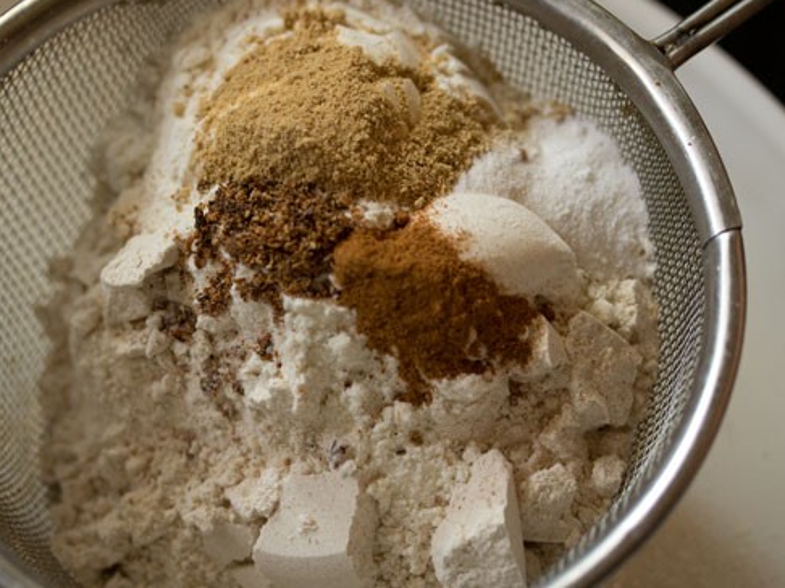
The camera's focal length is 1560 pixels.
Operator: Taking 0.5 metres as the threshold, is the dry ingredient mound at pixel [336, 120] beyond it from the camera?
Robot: no
